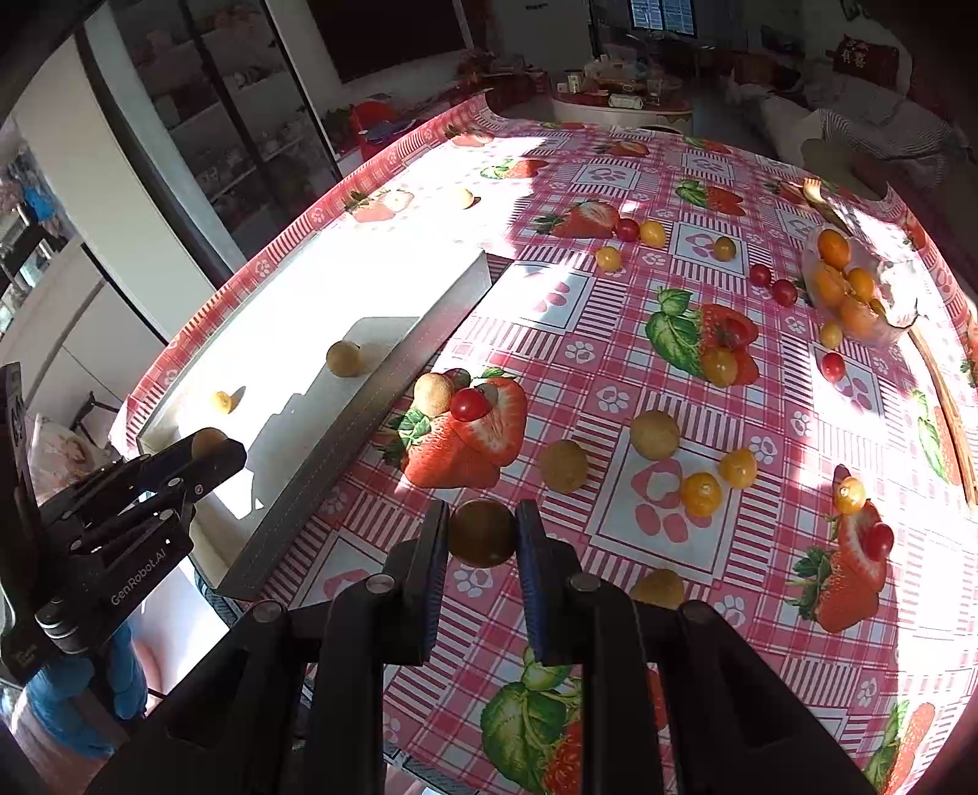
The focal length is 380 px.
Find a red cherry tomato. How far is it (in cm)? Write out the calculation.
Pixel: (470, 404)
Edges: (450, 412), (486, 397)
Size in the image = sqrt((486 - 450)**2 + (412 - 397)**2) = 39 px
Real size ~ 2.2 cm
Distance from the camera = focal length * real size / size in the image = 380 * 2.2 / 39 = 21.4 cm
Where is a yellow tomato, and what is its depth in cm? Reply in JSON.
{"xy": [701, 495], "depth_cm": 14.9}
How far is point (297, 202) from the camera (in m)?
1.607
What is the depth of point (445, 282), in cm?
28.9
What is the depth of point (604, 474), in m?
0.185
